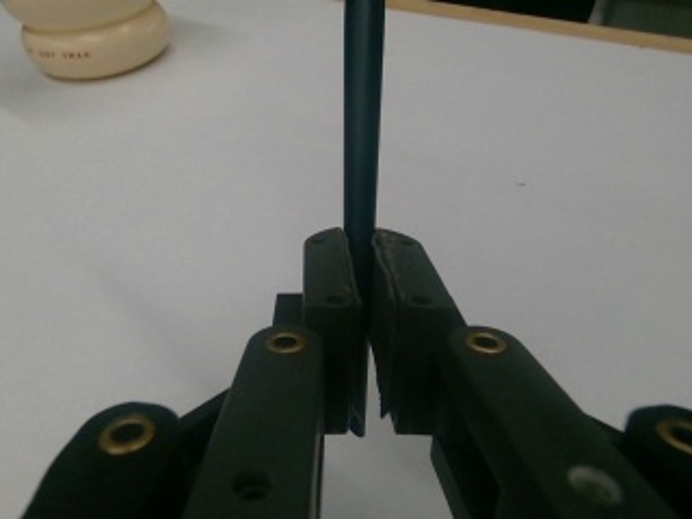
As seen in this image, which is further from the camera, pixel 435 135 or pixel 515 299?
pixel 435 135

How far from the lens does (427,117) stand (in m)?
0.264

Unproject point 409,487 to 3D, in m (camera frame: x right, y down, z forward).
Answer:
(0.017, 0.061, 0.126)

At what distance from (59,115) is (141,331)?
0.638ft

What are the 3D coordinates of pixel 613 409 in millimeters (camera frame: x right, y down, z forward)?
(77, 44, 140)

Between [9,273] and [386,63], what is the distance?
0.253 meters

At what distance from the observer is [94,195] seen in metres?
0.221

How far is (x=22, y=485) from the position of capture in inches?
4.97

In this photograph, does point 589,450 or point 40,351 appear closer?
point 589,450

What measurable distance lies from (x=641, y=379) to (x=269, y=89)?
25.0 centimetres

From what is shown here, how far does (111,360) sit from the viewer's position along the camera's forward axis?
0.508 feet

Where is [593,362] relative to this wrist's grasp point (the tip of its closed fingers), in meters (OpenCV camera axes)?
(0.075, 0.026, 0.039)

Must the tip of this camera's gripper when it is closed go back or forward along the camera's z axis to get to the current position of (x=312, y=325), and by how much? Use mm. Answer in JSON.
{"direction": "back", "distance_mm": 36}

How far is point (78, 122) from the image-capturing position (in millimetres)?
273

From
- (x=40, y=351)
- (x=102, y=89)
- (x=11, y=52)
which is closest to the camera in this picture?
(x=40, y=351)

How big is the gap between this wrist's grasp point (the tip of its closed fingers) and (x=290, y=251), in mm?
82

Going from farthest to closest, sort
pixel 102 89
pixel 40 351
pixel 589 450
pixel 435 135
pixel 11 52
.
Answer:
1. pixel 11 52
2. pixel 102 89
3. pixel 435 135
4. pixel 40 351
5. pixel 589 450

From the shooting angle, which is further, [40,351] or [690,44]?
[690,44]

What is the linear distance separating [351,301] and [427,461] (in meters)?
0.075

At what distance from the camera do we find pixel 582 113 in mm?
263

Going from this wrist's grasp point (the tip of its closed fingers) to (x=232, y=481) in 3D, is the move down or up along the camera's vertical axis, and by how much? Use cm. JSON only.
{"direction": "down", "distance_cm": 1.6}

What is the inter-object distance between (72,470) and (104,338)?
124mm

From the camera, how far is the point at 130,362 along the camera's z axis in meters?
0.154

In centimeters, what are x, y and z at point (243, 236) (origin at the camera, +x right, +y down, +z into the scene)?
(-4.4, -1.0, 19.7)

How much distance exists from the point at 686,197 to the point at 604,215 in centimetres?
4.0

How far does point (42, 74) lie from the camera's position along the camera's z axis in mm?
326

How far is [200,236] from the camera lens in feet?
0.650
